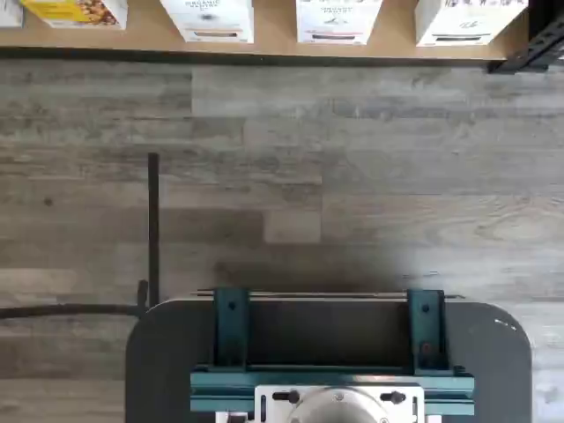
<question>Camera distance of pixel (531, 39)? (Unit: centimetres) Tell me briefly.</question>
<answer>Pixel (531, 39) sits 84.9cm from the camera.</answer>
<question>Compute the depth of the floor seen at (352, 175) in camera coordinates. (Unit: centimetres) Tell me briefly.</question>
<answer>The camera sees the floor seen at (352, 175) at a depth of 99.0cm.</answer>
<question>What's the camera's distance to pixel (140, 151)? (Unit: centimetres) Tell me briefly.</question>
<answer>The depth of pixel (140, 151) is 100.0cm.</answer>
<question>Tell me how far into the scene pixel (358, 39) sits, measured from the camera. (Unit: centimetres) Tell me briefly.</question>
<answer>Relative to the camera, pixel (358, 39) sits at a depth of 89.2cm.</answer>
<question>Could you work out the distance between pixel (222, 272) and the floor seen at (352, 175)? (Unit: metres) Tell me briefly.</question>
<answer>The distance separating pixel (222, 272) and the floor seen at (352, 175) is roughly 0.303m.</answer>
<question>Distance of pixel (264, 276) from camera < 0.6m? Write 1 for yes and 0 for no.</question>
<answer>0</answer>
